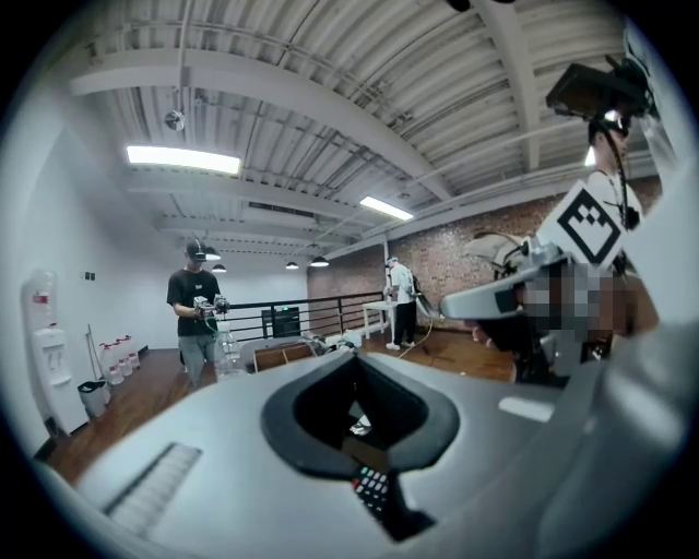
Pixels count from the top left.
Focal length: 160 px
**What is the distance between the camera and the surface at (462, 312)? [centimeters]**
13.0 cm

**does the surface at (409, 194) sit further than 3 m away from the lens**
no

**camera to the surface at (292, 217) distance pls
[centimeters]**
316.3 cm

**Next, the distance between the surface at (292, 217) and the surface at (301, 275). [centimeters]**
330.1 cm

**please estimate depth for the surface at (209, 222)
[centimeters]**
314.8 cm

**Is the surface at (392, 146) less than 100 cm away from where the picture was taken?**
no

